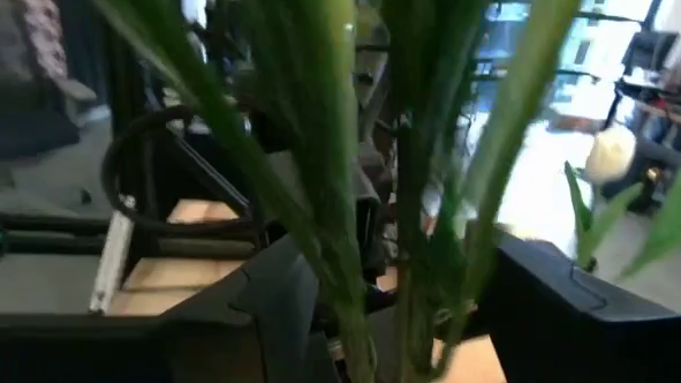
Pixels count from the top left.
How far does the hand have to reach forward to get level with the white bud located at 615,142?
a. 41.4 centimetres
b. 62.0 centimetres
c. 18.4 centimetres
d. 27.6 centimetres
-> c.
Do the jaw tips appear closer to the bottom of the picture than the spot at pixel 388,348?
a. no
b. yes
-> a.
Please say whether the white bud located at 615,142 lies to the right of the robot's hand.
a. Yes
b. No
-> a.
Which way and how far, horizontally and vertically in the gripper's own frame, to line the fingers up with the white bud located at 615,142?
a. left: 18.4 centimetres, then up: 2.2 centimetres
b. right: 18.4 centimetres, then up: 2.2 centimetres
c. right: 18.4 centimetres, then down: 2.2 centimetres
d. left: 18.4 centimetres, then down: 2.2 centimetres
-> c.
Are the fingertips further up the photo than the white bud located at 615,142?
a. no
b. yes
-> a.
